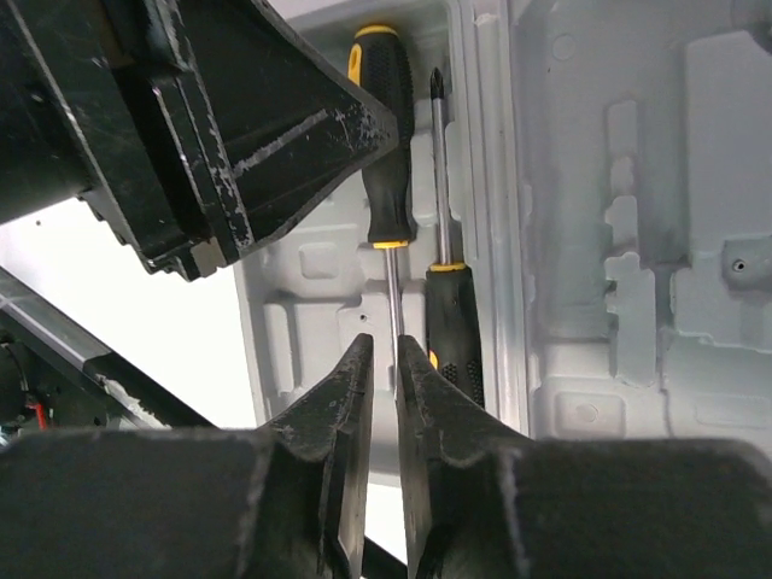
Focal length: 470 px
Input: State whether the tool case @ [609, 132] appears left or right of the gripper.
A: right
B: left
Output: A
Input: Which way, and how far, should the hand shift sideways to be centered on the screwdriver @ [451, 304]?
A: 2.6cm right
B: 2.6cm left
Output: A
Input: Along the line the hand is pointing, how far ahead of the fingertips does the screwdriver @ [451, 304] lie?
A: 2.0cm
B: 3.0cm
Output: B
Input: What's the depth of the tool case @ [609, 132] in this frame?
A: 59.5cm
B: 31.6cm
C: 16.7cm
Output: C
